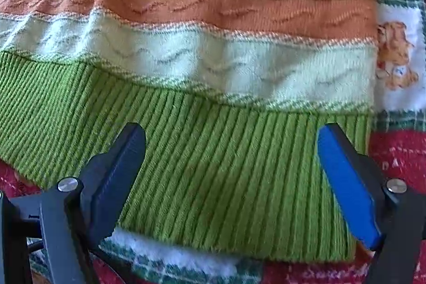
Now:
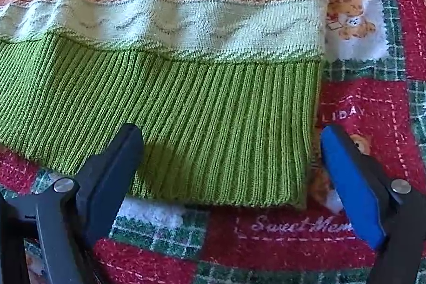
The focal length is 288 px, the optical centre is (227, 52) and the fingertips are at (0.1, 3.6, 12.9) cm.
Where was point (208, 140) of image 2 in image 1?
[263, 195]
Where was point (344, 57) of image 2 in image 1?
[389, 108]
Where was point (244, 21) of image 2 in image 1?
[296, 66]
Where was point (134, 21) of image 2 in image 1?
[178, 57]
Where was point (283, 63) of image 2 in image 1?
[335, 115]
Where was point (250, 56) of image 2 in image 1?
[303, 106]
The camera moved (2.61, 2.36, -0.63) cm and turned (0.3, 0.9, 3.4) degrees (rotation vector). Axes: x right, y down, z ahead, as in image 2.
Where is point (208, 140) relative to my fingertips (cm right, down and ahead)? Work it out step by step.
Same point in image 1: (263, 195)
Lens distortion: too large to triangulate
Depth ~ 11.9 cm
Right of the camera ~ -0.8 cm
Down from the camera ~ 3.8 cm
Offset = (right, down, depth) - fingertips = (-0.8, 3.8, 11.9) - (0.1, 3.6, 12.9) = (-0.9, 0.2, -1.0) cm
Between the fingers? yes
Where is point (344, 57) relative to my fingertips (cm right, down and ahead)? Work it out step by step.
Same point in image 1: (389, 108)
Lens distortion: too large to triangulate
Depth ~ 14.2 cm
Right of the camera ~ 6.1 cm
Down from the camera ~ 0.3 cm
Offset = (right, down, depth) - fingertips = (6.1, 0.3, 14.2) - (0.1, 3.6, 12.9) = (6.0, -3.3, 1.3) cm
Between the fingers? no
